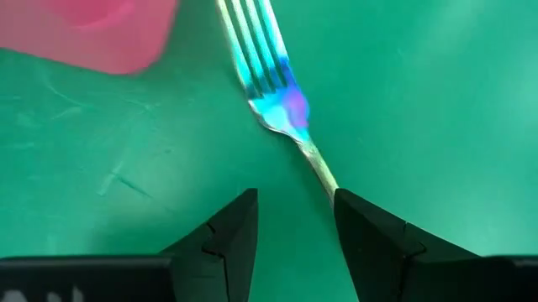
Where does the fork sit laterally compared with the fingertips, in cm?
Answer: 0.8 centimeters left.
how far is the fork in front of gripper along the direction its pointing
A. 7.8 centimeters
B. 4.5 centimeters
C. 2.6 centimeters
D. 13.8 centimeters
Answer: C
Figure out if the end effector must move up or down in its own image frame to point at the fork.
A. up
B. down
Answer: A
